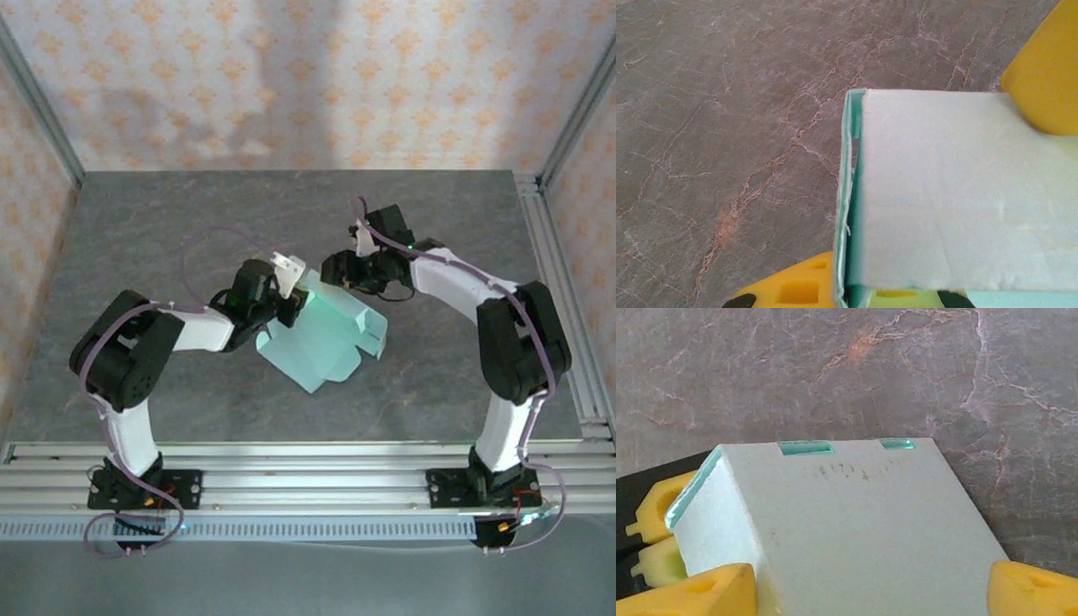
The side-to-side move that centers the gripper on the paper box seen at (855, 557) is 0.4 centimeters to the left.
